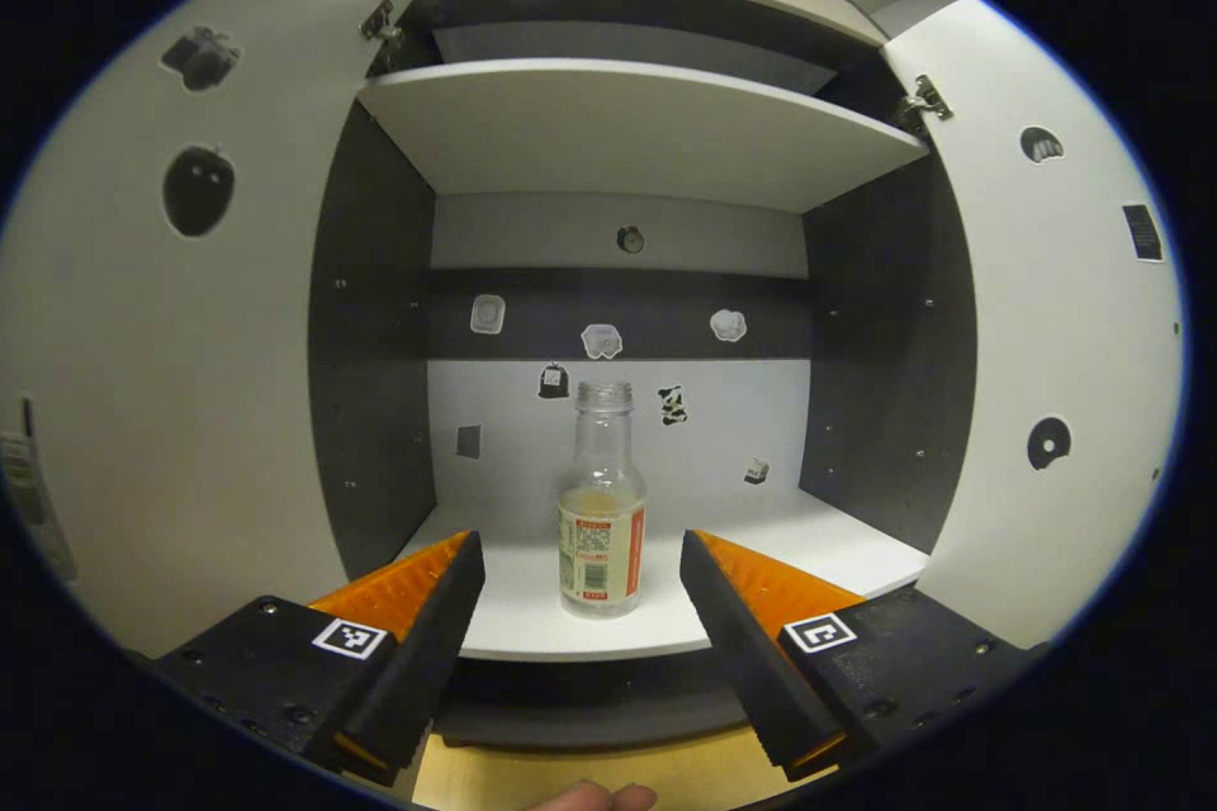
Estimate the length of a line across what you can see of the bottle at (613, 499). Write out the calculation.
Real size ≈ 5.6 cm
Opposite edges: (559, 499), (644, 499)
Size in the image = 644 - 559 = 85 px
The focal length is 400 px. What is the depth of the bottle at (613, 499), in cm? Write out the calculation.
Depth = focal length × real size / size in the image = 400 × 5.6 / 85 = 26.4 cm
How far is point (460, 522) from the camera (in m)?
0.41
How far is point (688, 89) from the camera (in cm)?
22.4
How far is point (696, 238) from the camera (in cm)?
46.6
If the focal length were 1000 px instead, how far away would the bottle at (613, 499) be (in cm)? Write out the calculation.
Depth = focal length × real size / size in the image = 1000 × 5.6 / 85 = 65.9 cm
